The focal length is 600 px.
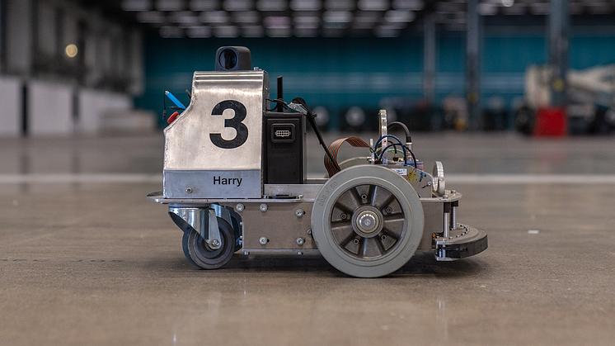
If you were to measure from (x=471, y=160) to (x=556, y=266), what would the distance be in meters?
9.83

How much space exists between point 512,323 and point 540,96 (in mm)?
30069

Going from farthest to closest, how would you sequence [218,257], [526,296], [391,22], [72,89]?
[391,22] > [72,89] > [218,257] > [526,296]

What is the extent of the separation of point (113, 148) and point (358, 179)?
54.6ft

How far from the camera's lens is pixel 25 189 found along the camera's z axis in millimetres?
8148

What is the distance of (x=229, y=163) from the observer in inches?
133

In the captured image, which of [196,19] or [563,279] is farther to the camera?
[196,19]

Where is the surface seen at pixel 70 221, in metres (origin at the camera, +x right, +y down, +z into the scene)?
(-2.20, 0.45, 5.60)

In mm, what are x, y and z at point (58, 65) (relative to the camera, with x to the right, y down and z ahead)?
(-12429, -5359, 30156)

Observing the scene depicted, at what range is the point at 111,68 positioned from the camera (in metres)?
37.9

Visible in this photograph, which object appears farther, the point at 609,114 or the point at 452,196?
the point at 609,114

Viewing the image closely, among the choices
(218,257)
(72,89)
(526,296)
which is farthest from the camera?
(72,89)

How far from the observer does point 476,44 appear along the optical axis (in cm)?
3094

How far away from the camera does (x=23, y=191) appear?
797 centimetres

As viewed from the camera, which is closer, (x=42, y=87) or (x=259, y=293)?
(x=259, y=293)

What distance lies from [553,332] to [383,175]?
119 centimetres

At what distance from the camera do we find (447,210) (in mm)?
3416

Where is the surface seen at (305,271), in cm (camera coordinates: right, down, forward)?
(-1, 58, 355)

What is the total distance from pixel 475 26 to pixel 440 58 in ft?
36.8

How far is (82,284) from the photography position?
10.8ft

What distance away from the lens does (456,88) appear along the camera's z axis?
4138cm

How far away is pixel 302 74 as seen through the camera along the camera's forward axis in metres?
42.8

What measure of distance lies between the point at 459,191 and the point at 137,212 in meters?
4.21
